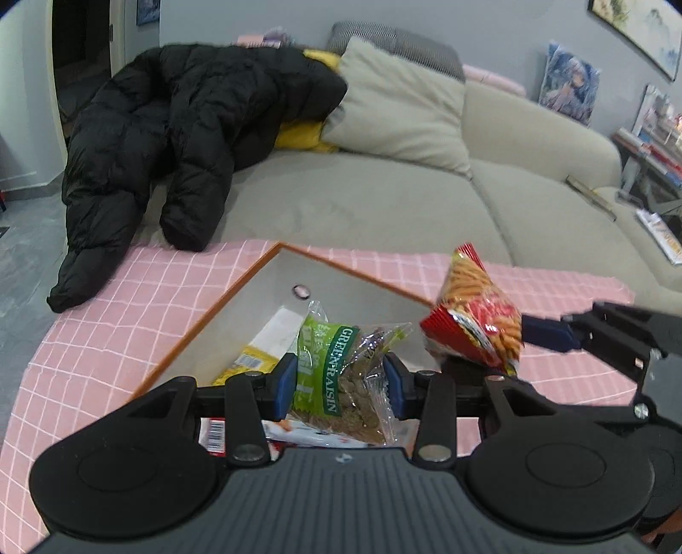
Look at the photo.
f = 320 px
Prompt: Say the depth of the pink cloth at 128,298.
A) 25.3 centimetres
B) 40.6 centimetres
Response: B

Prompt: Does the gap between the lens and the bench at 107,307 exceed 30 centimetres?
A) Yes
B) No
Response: A

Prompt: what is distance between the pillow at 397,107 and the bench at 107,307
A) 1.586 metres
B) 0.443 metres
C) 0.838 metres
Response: C

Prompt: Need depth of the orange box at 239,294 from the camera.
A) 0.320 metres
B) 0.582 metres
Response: A

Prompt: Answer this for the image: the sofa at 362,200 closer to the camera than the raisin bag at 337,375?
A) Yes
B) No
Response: B

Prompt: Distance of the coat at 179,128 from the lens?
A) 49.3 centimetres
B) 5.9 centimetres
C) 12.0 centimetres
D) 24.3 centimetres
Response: A

